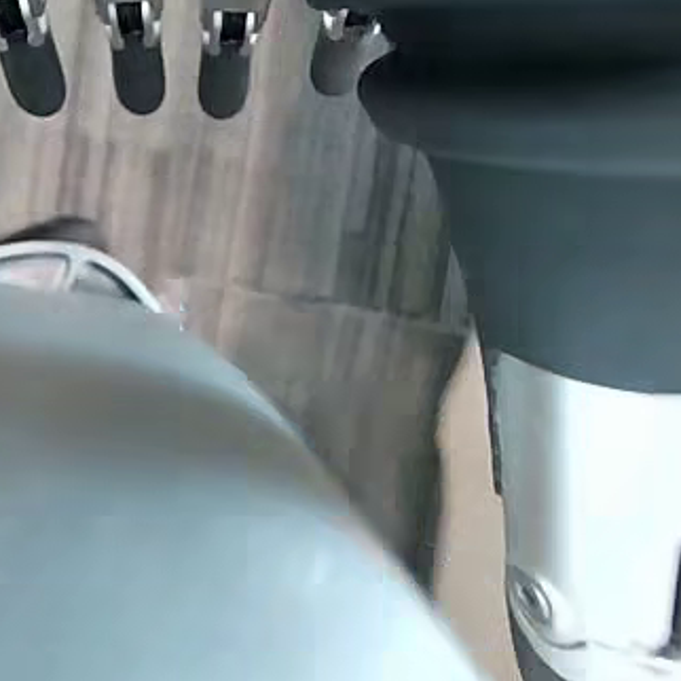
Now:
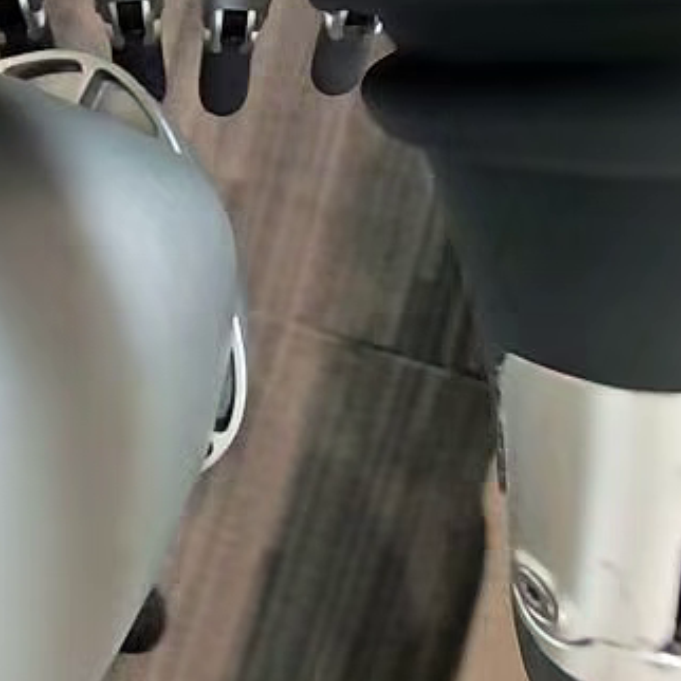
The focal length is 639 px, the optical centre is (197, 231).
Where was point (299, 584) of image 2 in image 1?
hidden
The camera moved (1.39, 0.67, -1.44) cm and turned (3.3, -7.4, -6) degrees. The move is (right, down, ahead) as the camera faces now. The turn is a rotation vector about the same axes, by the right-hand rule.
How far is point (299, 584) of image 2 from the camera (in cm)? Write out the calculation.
In image 1: hidden, so can't triangulate
Depth by eye: about 65.8 cm
